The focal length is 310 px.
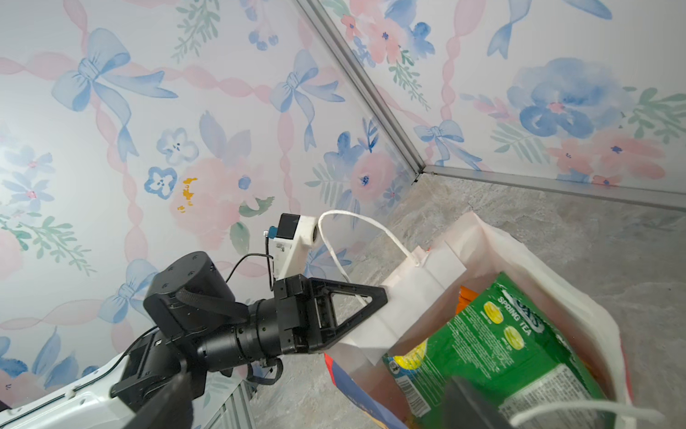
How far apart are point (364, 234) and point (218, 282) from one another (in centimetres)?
60.9

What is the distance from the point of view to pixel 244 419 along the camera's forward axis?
0.691m

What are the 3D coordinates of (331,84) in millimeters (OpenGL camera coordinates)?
(-34, 295, -750)

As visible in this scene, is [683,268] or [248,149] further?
[248,149]

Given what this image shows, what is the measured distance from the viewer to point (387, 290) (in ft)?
1.043

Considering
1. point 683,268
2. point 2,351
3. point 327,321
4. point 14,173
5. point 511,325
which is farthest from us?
point 2,351

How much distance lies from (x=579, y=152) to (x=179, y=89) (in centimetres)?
71.9

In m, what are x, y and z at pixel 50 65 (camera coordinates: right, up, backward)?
(-0.487, 0.233, -0.474)

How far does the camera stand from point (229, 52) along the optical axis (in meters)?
0.621

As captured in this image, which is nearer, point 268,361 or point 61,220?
point 268,361

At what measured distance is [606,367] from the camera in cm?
24.1

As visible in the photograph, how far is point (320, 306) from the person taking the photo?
1.027 ft

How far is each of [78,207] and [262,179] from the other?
1.152 feet

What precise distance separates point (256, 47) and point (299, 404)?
2.324 feet

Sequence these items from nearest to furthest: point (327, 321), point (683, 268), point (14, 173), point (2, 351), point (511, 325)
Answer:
point (511, 325), point (327, 321), point (683, 268), point (14, 173), point (2, 351)

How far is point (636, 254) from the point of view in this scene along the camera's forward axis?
445mm

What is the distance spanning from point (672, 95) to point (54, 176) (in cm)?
90.5

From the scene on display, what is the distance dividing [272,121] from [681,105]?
636 millimetres

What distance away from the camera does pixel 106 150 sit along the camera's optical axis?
535 mm

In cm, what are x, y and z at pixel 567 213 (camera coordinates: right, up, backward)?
(36.5, 0.2, -53.8)

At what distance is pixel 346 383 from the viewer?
29.0 cm

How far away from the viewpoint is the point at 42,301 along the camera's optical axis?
537 millimetres

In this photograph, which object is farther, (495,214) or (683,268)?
(495,214)
